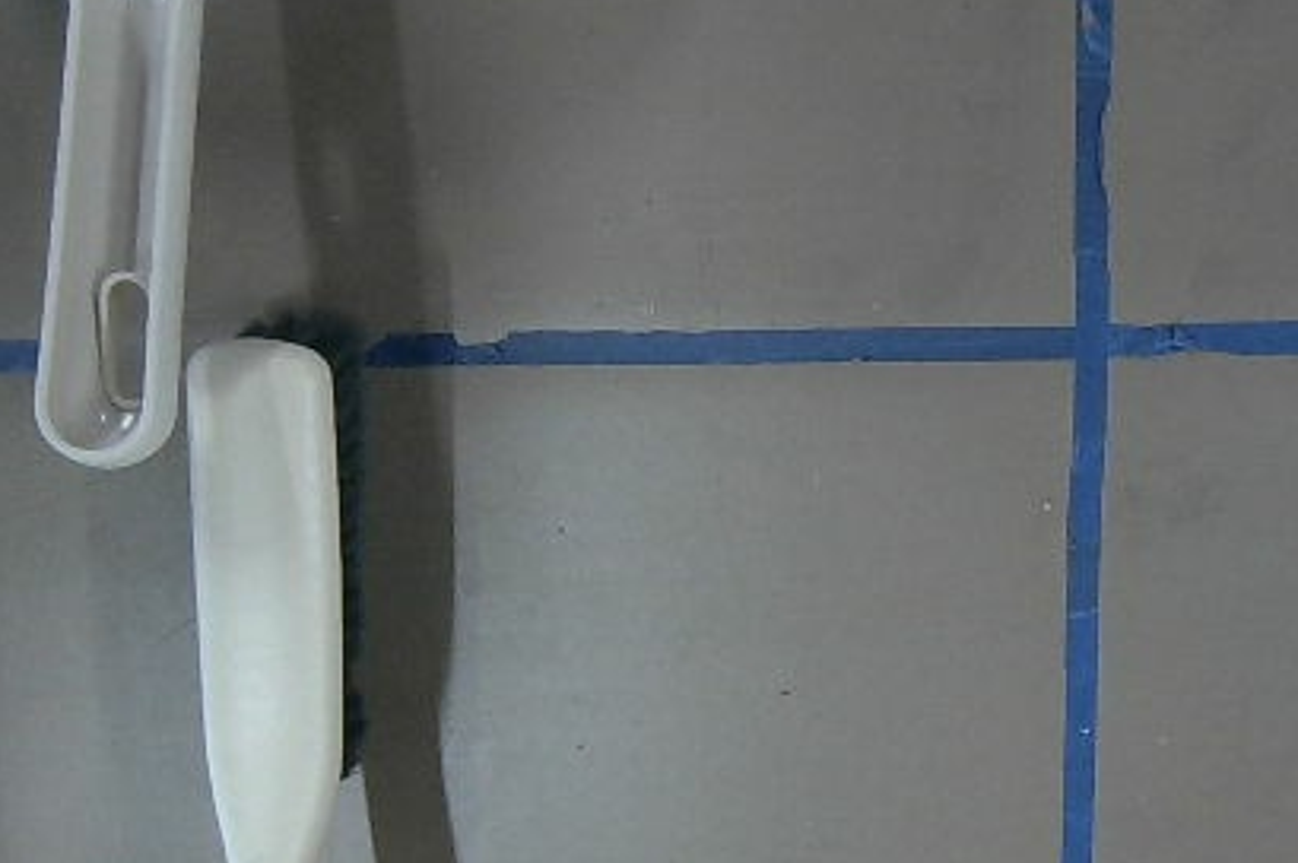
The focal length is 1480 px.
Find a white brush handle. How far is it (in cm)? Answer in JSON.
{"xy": [264, 464], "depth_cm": 39.7}
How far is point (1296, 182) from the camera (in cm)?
42.8
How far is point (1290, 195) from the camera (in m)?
0.429
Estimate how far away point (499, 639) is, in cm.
46.2
